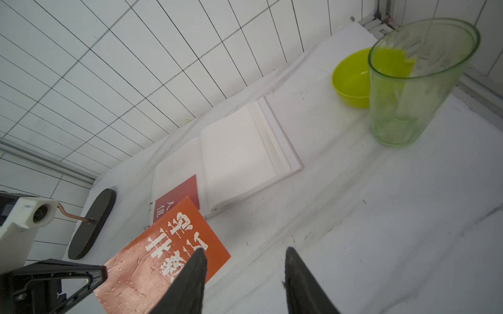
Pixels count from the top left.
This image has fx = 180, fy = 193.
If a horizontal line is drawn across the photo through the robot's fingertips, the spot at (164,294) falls below it.
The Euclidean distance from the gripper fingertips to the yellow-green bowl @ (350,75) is 385 millimetres.
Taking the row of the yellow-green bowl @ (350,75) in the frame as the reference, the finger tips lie below it.
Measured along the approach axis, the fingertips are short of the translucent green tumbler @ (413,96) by 128 millimetres.
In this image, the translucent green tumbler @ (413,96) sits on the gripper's right.
